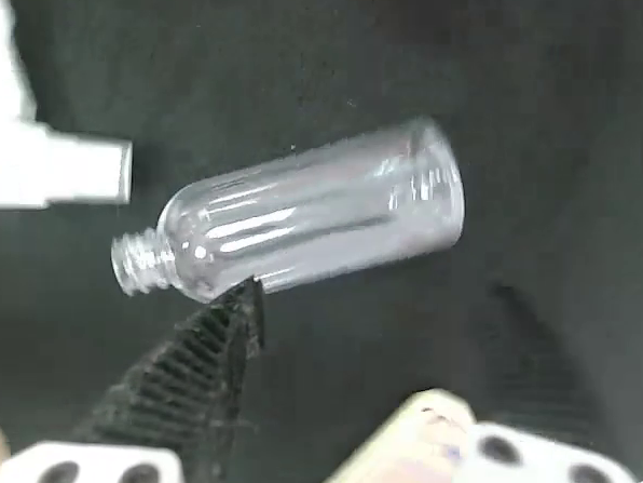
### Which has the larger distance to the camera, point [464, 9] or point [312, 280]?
Point [312, 280]

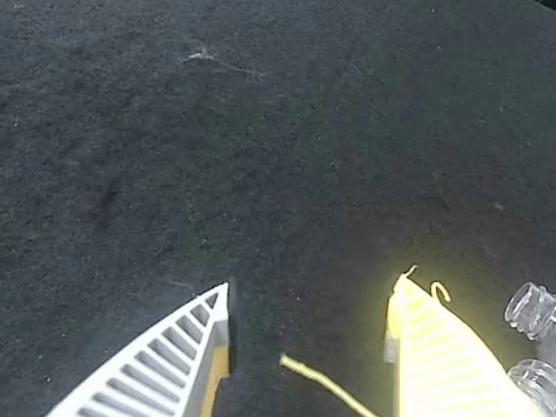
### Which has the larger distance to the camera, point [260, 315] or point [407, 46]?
Point [407, 46]

